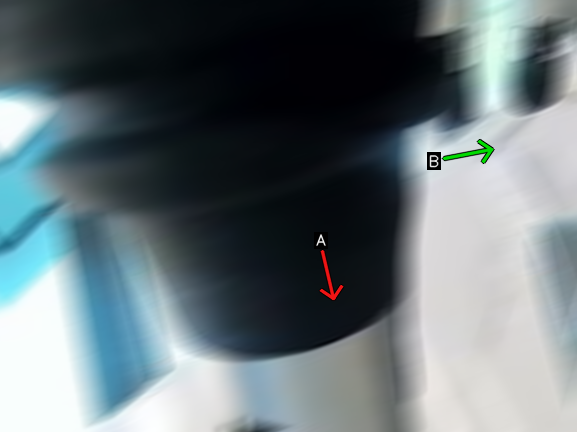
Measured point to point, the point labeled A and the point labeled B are 826 mm apart.
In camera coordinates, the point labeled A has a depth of 60 mm.
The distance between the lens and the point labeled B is 828 mm.
